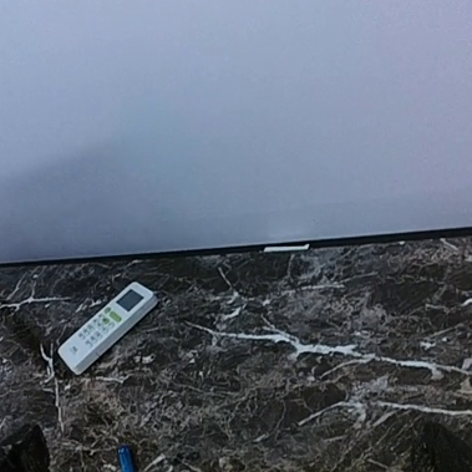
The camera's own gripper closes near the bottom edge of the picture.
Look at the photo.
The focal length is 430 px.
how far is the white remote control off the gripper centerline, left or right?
Left: 0.162 metres.
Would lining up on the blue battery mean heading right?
No.
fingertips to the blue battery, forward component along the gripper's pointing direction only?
0.169 metres.
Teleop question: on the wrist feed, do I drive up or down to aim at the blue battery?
Down.
